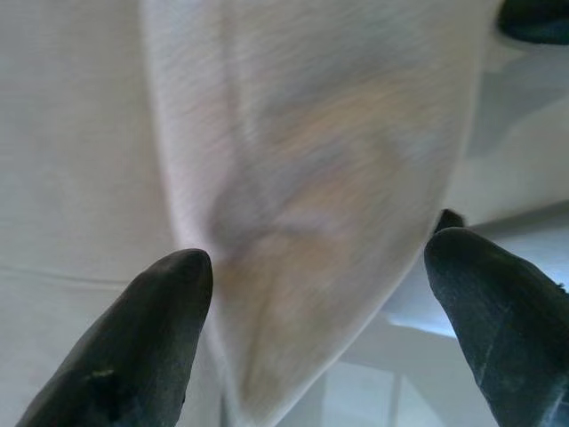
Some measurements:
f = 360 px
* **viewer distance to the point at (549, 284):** 6.9 cm
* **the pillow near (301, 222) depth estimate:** 9.7 cm
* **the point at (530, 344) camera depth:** 6.7 cm
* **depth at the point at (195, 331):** 8.0 cm
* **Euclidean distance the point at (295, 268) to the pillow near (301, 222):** 1.3 cm
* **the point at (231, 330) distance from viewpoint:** 10.2 cm
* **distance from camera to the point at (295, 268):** 9.8 cm
